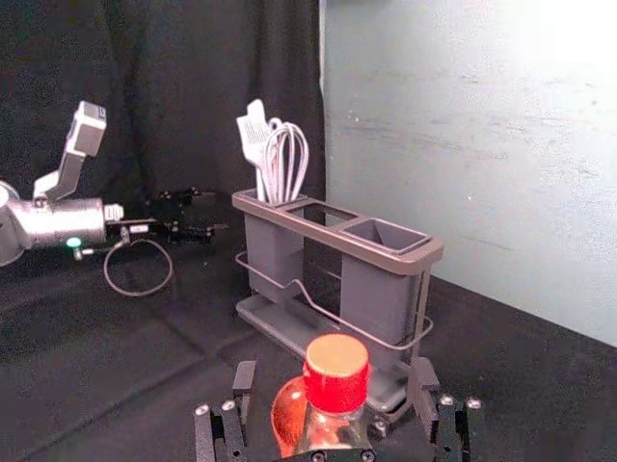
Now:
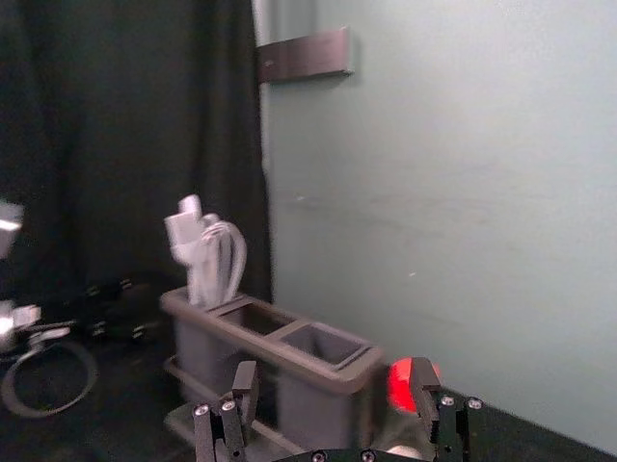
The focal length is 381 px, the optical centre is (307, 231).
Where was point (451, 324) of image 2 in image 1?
[506, 249]
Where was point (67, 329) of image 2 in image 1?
[148, 226]
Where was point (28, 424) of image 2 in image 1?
[123, 302]
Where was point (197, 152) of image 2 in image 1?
[254, 69]
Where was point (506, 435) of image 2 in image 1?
[554, 342]
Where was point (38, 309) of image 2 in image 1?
[121, 208]
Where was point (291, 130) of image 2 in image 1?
[350, 45]
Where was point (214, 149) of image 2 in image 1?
[271, 66]
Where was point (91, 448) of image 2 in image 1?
[175, 323]
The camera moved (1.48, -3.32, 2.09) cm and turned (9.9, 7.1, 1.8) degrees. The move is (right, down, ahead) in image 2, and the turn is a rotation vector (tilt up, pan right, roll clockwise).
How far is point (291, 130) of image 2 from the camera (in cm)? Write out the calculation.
In image 1: (350, 45)
Lens distortion: small
Corrected for the turn = (350, 45) rotated by (-9.9, -7.1, -1.8) degrees = (297, 121)
Shift in y = 121 - 130 = -9 px, too small to triangulate
Estimated depth ≈ 96.5 cm
